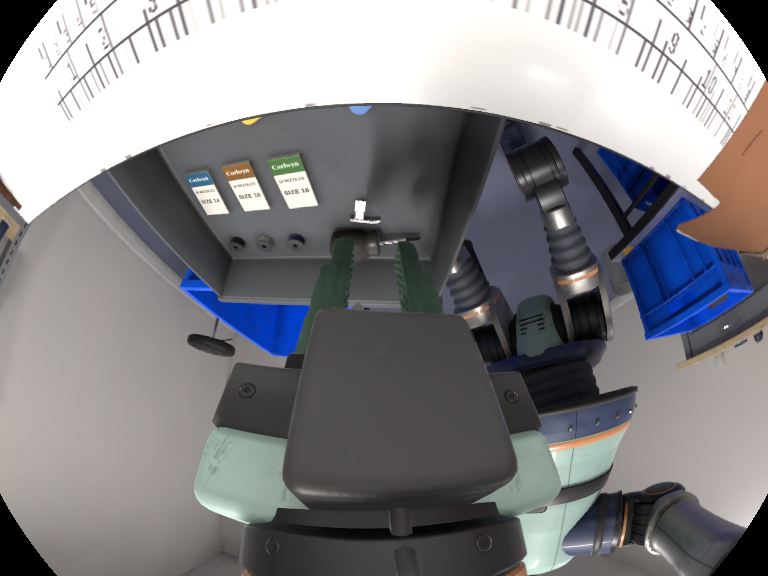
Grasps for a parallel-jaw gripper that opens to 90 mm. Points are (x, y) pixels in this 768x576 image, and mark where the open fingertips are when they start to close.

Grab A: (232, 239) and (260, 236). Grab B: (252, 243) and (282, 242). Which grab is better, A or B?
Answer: B

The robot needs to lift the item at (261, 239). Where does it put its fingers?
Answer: [[251, 238], [279, 241]]

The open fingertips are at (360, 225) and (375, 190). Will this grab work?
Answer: No

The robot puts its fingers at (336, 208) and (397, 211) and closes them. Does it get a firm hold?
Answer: Yes

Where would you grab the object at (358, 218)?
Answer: [[340, 207], [393, 211]]

